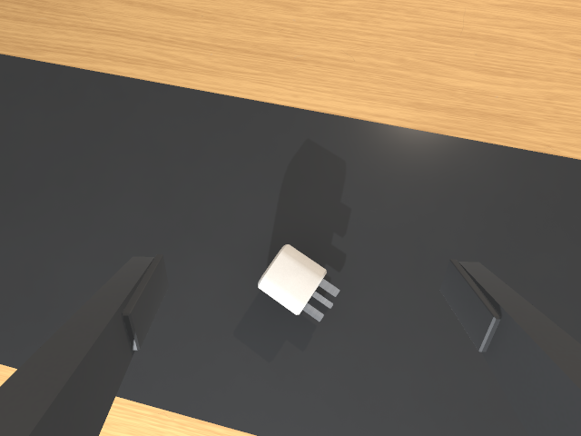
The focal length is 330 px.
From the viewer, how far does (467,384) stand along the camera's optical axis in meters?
0.243

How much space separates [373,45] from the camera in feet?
1.043

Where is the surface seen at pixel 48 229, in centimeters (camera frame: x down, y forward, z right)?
(1.0, 28.5, -21.0)

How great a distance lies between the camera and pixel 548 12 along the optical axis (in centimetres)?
32.0

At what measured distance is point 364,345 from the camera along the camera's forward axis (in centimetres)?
25.3

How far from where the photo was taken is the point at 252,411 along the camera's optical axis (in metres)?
0.244

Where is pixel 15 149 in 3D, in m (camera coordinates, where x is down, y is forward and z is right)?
(-0.064, 0.305, -0.255)

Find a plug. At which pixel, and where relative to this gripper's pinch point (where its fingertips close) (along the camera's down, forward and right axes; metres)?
(296, 282), offset (0.026, 0.116, -0.002)

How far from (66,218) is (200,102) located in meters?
0.157

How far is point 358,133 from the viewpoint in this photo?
296 mm

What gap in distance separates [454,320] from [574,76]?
252 mm

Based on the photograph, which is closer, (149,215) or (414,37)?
(149,215)

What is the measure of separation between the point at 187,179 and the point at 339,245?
145mm

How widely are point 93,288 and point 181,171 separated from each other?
0.121 metres

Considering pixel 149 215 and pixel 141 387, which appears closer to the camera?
pixel 141 387

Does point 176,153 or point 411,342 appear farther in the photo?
point 176,153

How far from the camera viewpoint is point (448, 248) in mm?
268

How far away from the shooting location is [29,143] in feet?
1.005
